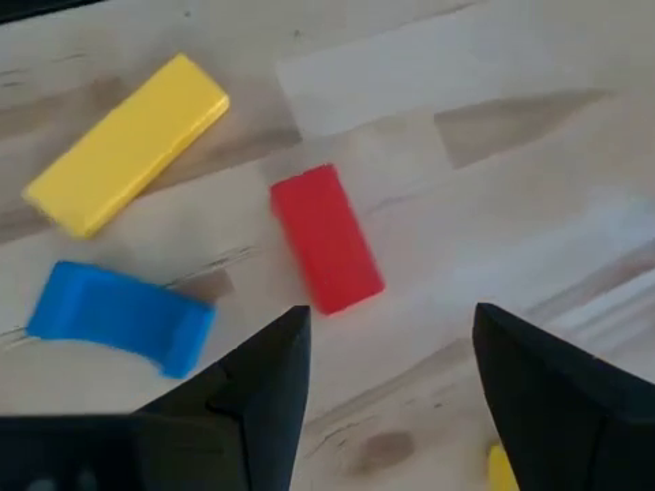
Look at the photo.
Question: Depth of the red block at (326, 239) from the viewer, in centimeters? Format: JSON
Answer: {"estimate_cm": 19}

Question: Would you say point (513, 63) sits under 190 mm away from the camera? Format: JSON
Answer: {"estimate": false}

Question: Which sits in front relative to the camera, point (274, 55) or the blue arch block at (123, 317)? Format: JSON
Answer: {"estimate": "blue arch block at (123, 317)"}

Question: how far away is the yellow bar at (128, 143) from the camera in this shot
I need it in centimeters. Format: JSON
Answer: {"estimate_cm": 20}

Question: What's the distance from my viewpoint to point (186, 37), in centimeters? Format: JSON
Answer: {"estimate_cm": 22}

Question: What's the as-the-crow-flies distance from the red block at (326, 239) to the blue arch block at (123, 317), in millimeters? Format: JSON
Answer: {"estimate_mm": 91}

